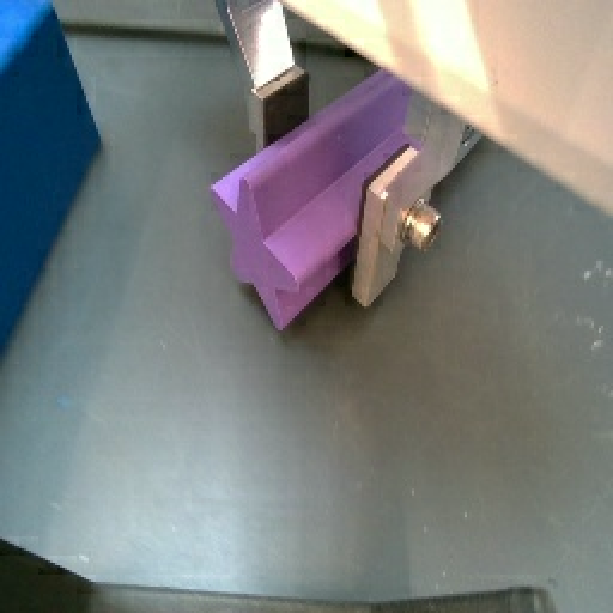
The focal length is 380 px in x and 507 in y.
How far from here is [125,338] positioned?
0.445 ft

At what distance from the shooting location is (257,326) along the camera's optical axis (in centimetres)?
14.0

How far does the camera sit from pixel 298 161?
125 millimetres

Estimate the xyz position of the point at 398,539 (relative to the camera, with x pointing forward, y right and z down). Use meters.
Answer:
(0.107, 0.029, 0.050)

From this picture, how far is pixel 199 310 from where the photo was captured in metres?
0.142

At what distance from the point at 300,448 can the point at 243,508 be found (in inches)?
0.86

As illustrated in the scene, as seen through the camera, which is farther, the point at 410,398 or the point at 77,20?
the point at 77,20

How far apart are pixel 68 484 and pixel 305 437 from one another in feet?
0.238

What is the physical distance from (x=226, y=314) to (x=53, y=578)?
79 mm

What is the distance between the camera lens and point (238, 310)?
143 mm

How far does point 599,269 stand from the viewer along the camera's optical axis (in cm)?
15.8

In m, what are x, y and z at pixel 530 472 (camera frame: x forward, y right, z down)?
(0.117, 0.073, 0.039)

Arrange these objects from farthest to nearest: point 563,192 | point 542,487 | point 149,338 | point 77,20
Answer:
point 77,20
point 563,192
point 149,338
point 542,487

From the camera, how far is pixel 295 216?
0.124 metres

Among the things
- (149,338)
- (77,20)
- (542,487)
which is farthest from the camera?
(77,20)

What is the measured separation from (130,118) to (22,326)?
102 mm

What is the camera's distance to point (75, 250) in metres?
0.154

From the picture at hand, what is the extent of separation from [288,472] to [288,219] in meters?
0.060

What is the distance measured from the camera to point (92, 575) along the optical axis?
0.101 meters

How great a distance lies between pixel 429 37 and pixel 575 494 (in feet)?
0.366

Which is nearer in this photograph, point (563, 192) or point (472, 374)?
point (472, 374)

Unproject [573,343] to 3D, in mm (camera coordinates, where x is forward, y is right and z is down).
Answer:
(140, 103, 10)
